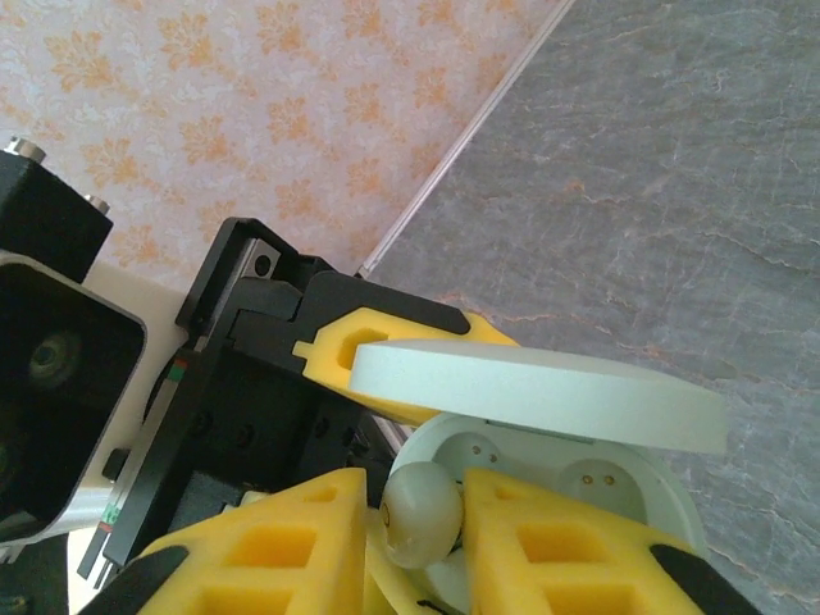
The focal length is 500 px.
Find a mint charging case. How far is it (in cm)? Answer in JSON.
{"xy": [538, 393], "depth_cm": 6.4}
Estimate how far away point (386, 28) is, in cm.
57.2
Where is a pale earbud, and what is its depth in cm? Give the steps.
Position in the image: (422, 514)
Endpoints: (415, 463), (429, 564)
Size in the image = sqrt((429 - 415)^2 + (564 - 463)^2) = 102 px
Physical size ≈ 1.7 cm
Distance = focal length * physical size / size in the image = 500 * 1.7 / 102 = 8.3 cm
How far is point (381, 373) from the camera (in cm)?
7.8
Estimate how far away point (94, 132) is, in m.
0.487
